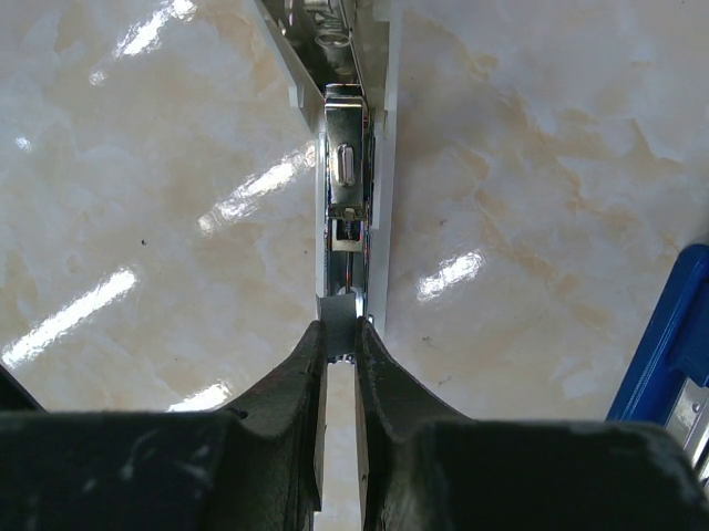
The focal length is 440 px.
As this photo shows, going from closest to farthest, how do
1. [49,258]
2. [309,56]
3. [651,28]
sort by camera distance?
[309,56], [651,28], [49,258]

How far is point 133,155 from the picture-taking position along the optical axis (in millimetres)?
177

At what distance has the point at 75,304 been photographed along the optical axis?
205mm

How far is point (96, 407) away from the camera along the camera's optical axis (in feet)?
0.741

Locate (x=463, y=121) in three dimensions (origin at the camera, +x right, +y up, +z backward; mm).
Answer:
(41, 55, -161)

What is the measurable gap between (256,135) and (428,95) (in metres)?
0.067

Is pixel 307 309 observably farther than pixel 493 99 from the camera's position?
Yes

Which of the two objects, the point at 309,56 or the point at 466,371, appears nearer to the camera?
the point at 309,56

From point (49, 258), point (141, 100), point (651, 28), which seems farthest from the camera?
point (49, 258)

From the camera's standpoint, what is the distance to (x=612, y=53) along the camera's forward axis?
150mm

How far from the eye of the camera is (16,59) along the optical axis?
0.168 meters

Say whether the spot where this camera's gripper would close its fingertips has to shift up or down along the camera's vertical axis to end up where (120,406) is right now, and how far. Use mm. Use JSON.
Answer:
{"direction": "down", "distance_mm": 52}

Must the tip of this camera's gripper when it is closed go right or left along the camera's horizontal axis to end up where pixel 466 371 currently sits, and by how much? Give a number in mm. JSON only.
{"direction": "right", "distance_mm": 55}

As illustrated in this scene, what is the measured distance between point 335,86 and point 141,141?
0.326 ft

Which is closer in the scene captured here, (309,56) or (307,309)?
(309,56)

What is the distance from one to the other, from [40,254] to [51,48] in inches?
3.51

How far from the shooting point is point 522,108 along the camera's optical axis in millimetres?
158

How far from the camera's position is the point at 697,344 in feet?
0.538

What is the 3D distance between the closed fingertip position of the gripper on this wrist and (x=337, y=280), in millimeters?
17

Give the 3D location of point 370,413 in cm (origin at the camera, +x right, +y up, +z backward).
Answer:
(0.3, -2.5, -7.4)

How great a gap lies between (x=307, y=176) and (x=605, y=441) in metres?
0.155

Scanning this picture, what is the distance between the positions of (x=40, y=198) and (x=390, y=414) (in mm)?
192

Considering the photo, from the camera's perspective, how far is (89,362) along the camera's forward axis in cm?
21.6

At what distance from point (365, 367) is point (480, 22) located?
127mm

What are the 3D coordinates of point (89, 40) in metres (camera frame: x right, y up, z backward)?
(-0.101, 0.087, -0.163)

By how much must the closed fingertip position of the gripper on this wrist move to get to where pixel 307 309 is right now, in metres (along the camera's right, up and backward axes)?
(-0.017, 0.002, -0.046)

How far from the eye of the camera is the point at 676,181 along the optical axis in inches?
6.39
